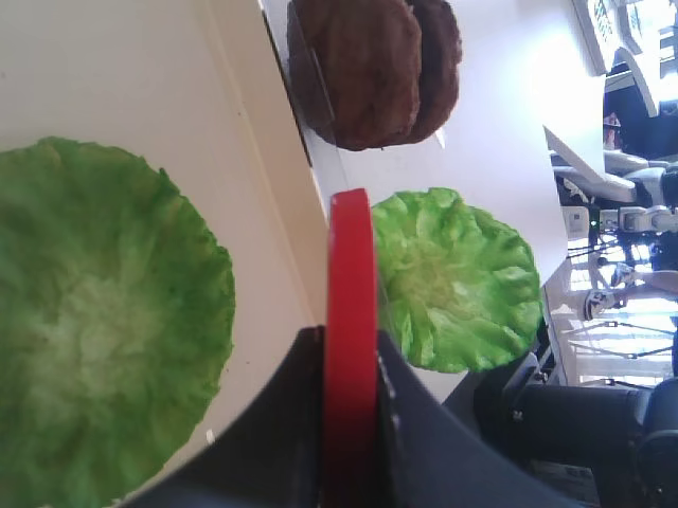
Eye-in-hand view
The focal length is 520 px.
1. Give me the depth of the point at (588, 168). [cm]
107.3
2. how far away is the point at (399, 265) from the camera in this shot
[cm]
32.3
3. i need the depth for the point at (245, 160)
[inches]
10.7
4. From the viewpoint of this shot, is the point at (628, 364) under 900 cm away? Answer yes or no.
yes
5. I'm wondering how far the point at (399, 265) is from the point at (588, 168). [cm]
89.9
